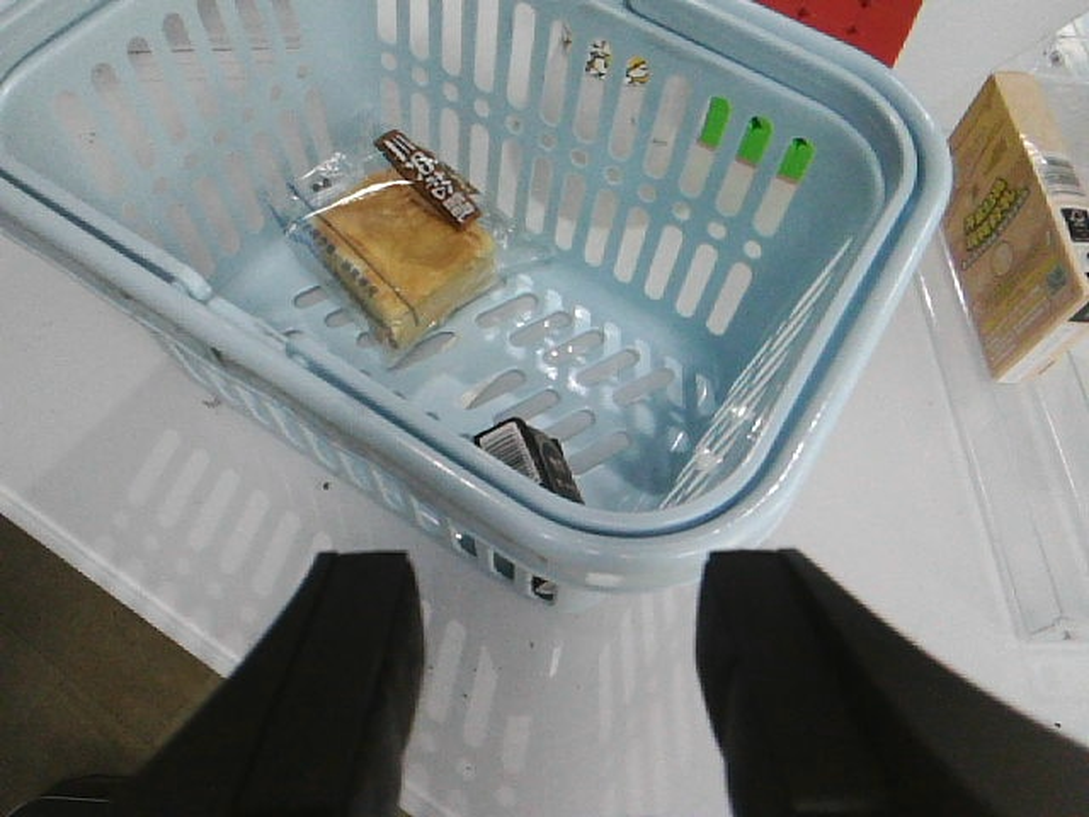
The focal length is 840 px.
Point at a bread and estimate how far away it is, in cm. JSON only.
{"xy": [410, 268], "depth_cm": 42.0}
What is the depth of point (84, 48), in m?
0.316
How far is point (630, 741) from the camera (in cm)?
36.8
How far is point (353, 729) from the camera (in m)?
0.078
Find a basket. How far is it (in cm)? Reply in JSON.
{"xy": [732, 182], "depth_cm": 36.9}
